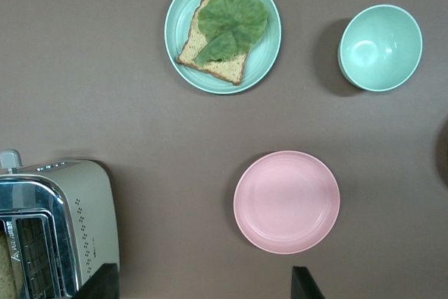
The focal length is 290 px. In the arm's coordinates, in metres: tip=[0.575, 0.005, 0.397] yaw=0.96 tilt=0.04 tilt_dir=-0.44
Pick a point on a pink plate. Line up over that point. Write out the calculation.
Pink plate: pixel (286, 202)
Where the gripper would land: (217, 177)
Offset right in the image ≈ 0.132 m
Offset up in the image ≈ -0.051 m
Image right, in the arm's axes = (cos(yaw), sin(yaw)) = (cos(0.96), sin(0.96)) = (0.574, 0.819)
Image up, in the arm's axes = (-sin(yaw), cos(yaw)) = (-0.819, 0.574)
Move = offset right × image right + offset up × image up = 0.132 × (0.574, 0.819) + (-0.051) × (-0.819, 0.574) = (0.118, 0.079) m
Goal = tip + move = (0.575, 0.005) + (0.118, 0.079) = (0.693, 0.084) m
Distance to move = √(0.118² + 0.079²) = 0.142 m
Lined up before moving (within 0.02 m)? 0.142 ≥ 0.02, so no
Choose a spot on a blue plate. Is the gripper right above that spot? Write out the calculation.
Blue plate: pixel (262, 55)
Where the gripper would land: (217, 177)
Offset right in the image ≈ 0.086 m
Offset up in the image ≈ 0.217 m
Image right, in the arm's axes = (cos(yaw), sin(yaw)) = (cos(0.96), sin(0.96)) = (0.574, 0.819)
Image up, in the arm's axes = (-sin(yaw), cos(yaw)) = (-0.819, 0.574)
Move = offset right × image right + offset up × image up = 0.086 × (0.574, 0.819) + 0.217 × (-0.819, 0.574) = (-0.128, 0.195) m
Goal = tip + move = (0.575, 0.005) + (-0.128, 0.195) = (0.447, 0.200) m
Distance to move = √((-0.128)² + 0.195²) = 0.233 m
Lined up (within 0.02 m)? 0.233 ≥ 0.02, so no
